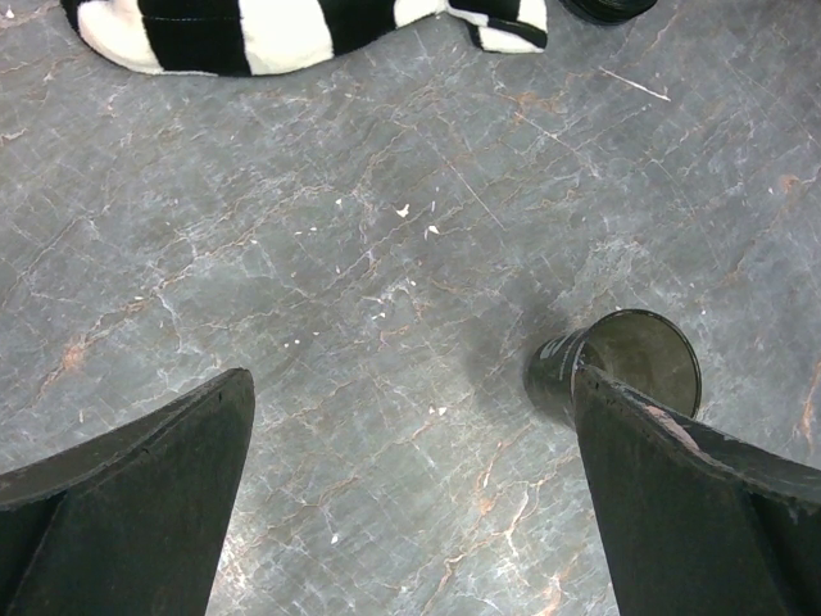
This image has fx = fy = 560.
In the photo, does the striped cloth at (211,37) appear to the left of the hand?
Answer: yep
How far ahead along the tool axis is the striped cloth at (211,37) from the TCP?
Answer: Approximately 10 in.
